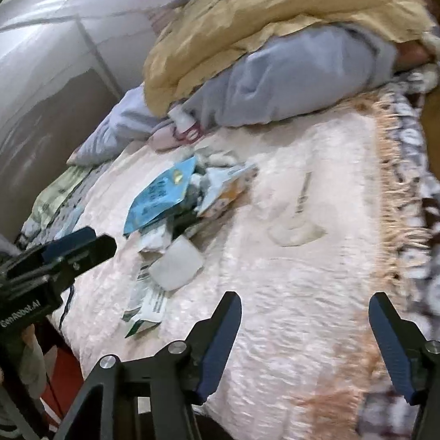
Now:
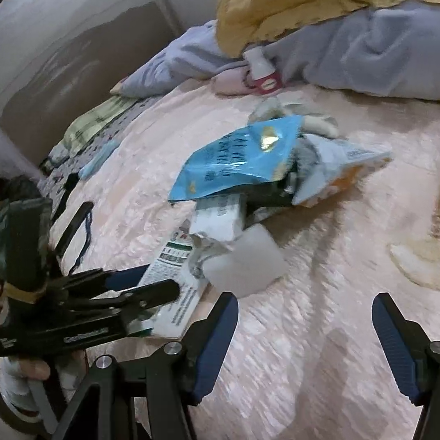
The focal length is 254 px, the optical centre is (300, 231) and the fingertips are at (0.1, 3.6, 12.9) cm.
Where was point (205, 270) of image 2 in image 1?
[151, 273]
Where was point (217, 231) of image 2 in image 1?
[153, 243]
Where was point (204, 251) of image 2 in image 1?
[149, 261]
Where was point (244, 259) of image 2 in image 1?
[175, 261]
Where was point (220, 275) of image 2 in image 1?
[160, 274]
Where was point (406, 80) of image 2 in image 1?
[277, 105]
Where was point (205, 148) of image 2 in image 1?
[141, 193]
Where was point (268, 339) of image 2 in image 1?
[194, 309]
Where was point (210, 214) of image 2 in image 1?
[150, 235]
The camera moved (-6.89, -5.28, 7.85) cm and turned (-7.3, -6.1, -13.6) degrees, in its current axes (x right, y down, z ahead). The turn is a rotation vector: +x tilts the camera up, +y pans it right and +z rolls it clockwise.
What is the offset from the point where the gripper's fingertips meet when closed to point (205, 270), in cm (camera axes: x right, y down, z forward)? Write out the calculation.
Match in image 1: (151, 273)
Lens distortion: large, but it mostly cancels out here
Without the rotation = (151, 273) rotated by (7.3, 6.1, 13.6) degrees = (184, 208)
Parallax in y = 208 - 270 = -62 px
Pixels from centre = 208 - 231 = -23 px
Depth = (focal length × move down - pixels from centre × move ahead) / parallax = (254 × (-5.28) - (-23) × 7.85) / (-62) = (-1341.12 - (-180.55)) / (-62) = -1160.57 / (-62) = 18.7 cm
Right of the camera ≈ -7.4 cm
Down from the camera ≈ 3.1 cm
From the fingertips = (right, down, depth) - fingertips = (-7.4, 3.1, 18.7) - (0.1, 3.6, 12.9) = (-7.5, -0.5, 5.8) cm
Would the fingertips close on that exact spot? no
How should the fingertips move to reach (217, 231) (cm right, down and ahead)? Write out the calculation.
Match in image 1: (153, 243)
Lens distortion: large, but it mostly cancels out here
Without the rotation = (153, 243) rotated by (7.3, 6.1, 13.6) degrees = (191, 181)
Parallax in y = 181 - 231 = -50 px
Pixels from centre = 181 - 231 = -50 px
Depth = (focal length × move down - pixels from centre × move ahead) / parallax = (254 × (-5.28) - (-50) × 7.85) / (-50) = (-1341.12 - (-392.5)) / (-50) = -948.62 / (-50) = 19.0 cm
Right of the camera ≈ -6.5 cm
Down from the camera ≈ 0.0 cm
From the fingertips = (right, down, depth) - fingertips = (-6.5, 0.0, 19.0) - (0.1, 3.6, 12.9) = (-6.6, -3.6, 6.1) cm
Would the fingertips close on that exact spot? no
